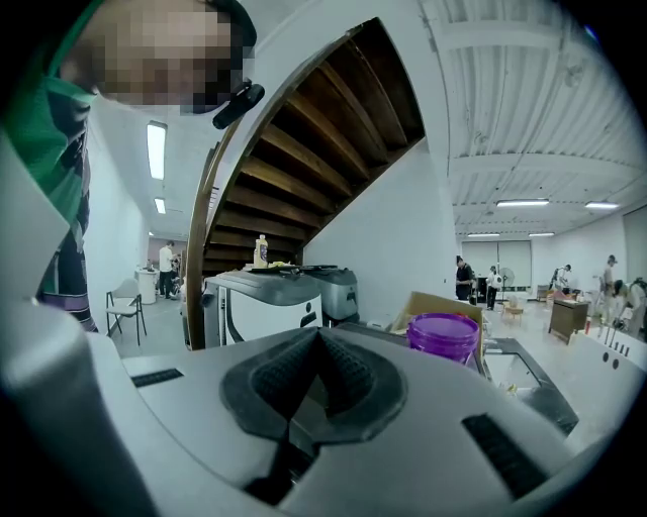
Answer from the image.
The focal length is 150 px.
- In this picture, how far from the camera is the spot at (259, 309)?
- Seen from the camera, the spot at (259, 309) lies at a depth of 0.595 meters.
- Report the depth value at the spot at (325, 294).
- Looking through the camera, the spot at (325, 294) is about 1.274 meters away.
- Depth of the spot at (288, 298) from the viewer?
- The range from the camera to the spot at (288, 298) is 0.658 meters.
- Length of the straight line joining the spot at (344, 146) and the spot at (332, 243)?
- The estimated distance from the spot at (332, 243) to the spot at (344, 146) is 1.117 meters.
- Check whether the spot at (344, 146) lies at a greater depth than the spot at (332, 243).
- no
